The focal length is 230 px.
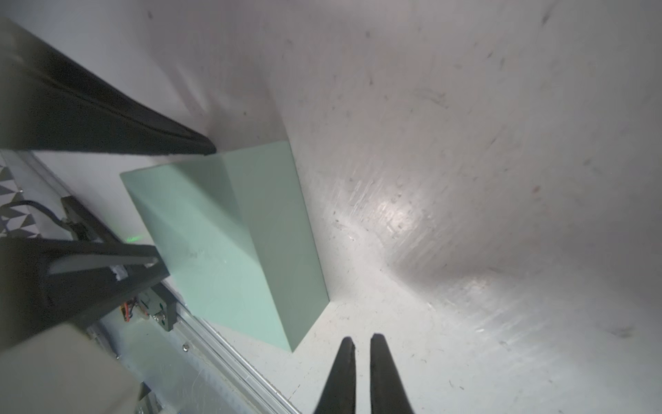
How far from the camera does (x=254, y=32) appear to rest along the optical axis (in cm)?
9.7

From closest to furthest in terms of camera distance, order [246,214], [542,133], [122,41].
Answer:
[542,133]
[246,214]
[122,41]

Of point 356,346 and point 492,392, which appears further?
point 356,346

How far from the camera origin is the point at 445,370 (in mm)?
117

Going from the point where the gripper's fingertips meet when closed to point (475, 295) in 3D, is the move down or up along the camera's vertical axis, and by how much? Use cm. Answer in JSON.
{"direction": "up", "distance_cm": 1.9}

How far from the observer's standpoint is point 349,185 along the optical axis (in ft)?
0.34

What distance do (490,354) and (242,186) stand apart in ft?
0.41

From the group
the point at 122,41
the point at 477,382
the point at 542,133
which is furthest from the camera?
the point at 122,41

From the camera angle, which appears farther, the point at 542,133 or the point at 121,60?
the point at 121,60

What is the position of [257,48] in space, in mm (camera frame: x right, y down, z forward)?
(-35, -65, 99)

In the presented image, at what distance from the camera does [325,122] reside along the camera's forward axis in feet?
0.32

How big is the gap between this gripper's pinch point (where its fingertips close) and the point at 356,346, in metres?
0.05

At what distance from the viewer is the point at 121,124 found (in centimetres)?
9.4

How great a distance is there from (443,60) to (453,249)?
63mm

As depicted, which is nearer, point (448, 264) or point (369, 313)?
point (448, 264)

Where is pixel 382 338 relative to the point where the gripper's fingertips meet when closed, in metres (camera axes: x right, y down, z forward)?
(0.011, -0.007, -0.008)

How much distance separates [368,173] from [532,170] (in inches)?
2.15

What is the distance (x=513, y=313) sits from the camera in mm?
92

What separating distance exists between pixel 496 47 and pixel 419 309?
98mm

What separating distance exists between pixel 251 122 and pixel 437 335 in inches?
5.22

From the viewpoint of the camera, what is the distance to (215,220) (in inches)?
4.01

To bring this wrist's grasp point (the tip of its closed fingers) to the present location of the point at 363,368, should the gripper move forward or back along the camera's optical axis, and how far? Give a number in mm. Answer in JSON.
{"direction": "forward", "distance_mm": 51}

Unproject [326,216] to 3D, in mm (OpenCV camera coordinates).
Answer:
(-6, 2, 115)

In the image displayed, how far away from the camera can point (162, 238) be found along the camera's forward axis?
0.457 ft

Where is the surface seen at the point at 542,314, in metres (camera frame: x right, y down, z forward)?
(0.077, 0.036, 0.088)

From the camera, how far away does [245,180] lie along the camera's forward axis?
0.09 metres

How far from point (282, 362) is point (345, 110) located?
0.613 ft
